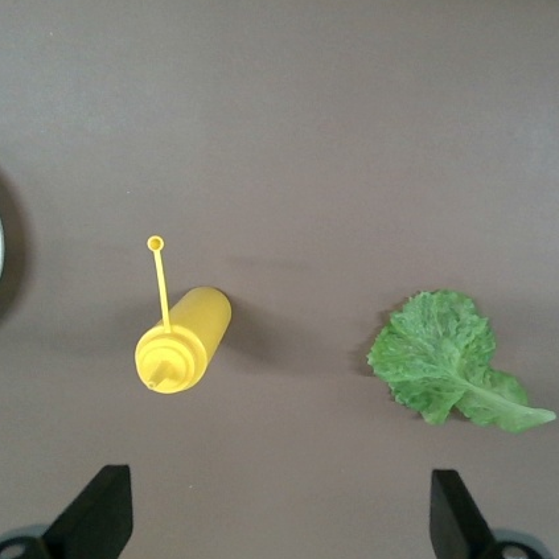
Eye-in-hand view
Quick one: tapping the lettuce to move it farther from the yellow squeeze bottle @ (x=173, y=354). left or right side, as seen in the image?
Left
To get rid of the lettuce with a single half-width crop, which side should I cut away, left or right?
Right
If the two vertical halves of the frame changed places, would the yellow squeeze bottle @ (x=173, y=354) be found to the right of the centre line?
Yes
